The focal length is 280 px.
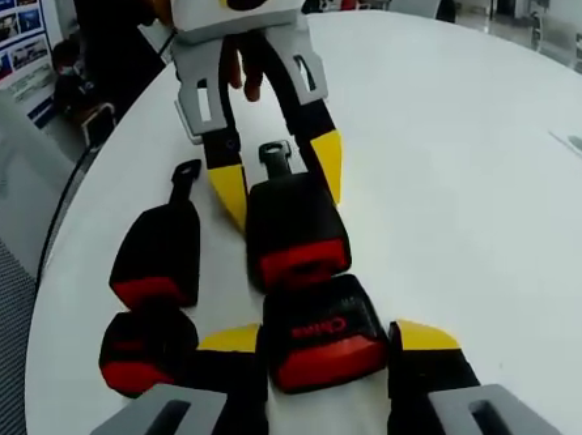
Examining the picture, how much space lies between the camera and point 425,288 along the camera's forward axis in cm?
13.2

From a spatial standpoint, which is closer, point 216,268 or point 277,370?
point 277,370

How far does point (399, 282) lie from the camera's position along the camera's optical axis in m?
0.138

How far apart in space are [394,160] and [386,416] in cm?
18.6

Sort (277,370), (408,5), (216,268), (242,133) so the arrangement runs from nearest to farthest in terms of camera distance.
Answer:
(277,370), (216,268), (242,133), (408,5)

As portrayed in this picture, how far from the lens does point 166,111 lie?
41.6 centimetres

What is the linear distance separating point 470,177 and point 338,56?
414 mm

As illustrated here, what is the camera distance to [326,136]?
0.559 ft

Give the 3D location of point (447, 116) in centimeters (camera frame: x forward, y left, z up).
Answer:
(25.2, -16.9, 11.0)

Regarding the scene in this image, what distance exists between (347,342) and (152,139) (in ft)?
1.184

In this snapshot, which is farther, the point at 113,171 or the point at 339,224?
the point at 113,171

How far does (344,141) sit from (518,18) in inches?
231.90

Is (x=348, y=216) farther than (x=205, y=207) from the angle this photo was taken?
No

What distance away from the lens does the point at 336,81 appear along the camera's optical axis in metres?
0.364

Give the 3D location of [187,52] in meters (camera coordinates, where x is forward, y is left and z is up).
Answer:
(0.135, 0.064, 0.096)

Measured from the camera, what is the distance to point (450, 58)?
0.425 metres

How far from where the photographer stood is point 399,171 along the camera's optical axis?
0.201 m

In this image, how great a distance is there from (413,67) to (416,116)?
20.6 cm

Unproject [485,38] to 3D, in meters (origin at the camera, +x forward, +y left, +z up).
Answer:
(0.627, -0.655, 0.622)

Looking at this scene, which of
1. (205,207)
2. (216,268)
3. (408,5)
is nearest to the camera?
(216,268)

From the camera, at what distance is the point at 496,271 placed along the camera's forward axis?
4.96 inches

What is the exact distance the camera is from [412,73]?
363mm

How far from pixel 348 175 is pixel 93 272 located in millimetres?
224
